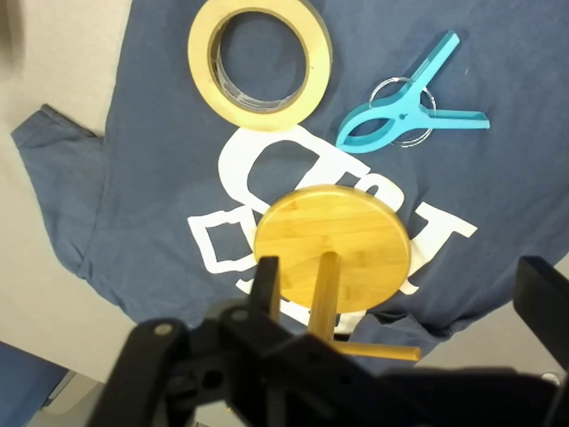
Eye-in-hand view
Prompt: Less than 20 centimetres between the lens and the surface at (465,86)?
Response: No.

Prompt: From this vantage point, how far off is the surface at (64,280)?
Response: 57.5 centimetres.

Prompt: Tell me: the surface at (543,278) or the surface at (370,175), which is nearer the camera?
Response: The surface at (543,278).

Prompt: What is the Euclidean distance between the surface at (498,236) and the surface at (64,280)?
Response: 51.6 centimetres.

Prompt: In the actual world, the surface at (211,246) is how far from the surface at (543,278)?
Response: 38.8 centimetres.

Prompt: The surface at (11,135) and the surface at (465,86): distance?
Response: 44.3 centimetres.

Prompt: what is distance of the surface at (11,135) to the camera
Response: 46.7 centimetres.

